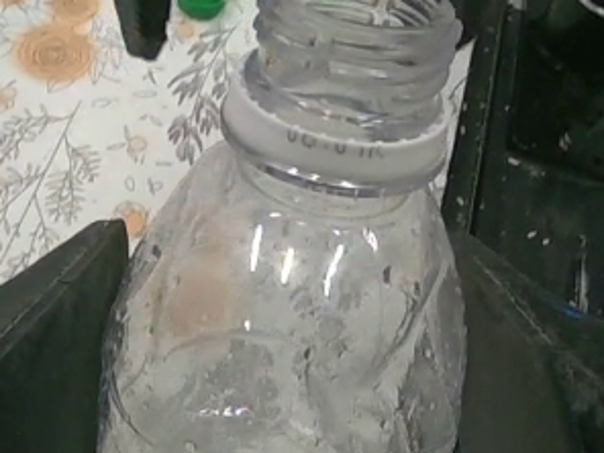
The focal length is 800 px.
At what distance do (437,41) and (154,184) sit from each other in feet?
1.10

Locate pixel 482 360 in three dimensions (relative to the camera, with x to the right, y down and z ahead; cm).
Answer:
(2.7, 1.9, 12.1)

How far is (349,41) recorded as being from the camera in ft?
0.30

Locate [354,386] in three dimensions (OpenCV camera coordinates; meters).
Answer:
(0.007, 0.021, 0.111)

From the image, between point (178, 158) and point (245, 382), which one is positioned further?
point (178, 158)

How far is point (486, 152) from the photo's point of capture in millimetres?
482

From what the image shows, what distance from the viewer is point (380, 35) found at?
0.300 ft

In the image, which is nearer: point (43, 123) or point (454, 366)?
point (454, 366)

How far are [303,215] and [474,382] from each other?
4.1 centimetres

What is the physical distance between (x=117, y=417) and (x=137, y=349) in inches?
0.48

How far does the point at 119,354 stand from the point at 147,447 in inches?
0.55

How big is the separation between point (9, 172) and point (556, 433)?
0.36m

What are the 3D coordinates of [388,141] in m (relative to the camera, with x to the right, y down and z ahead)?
(0.011, -0.011, 0.099)

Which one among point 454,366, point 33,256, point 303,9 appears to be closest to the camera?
point 303,9

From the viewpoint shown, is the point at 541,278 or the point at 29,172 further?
the point at 541,278

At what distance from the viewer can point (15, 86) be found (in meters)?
0.43

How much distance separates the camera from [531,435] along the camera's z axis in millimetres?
97

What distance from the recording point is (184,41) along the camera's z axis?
1.545 feet

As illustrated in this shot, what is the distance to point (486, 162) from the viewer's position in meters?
0.48

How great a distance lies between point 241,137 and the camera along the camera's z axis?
0.10 m

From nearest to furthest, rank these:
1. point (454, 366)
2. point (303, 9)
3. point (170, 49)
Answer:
point (303, 9) < point (454, 366) < point (170, 49)

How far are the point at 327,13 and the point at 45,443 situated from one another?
0.07m

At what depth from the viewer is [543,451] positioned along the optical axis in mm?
93
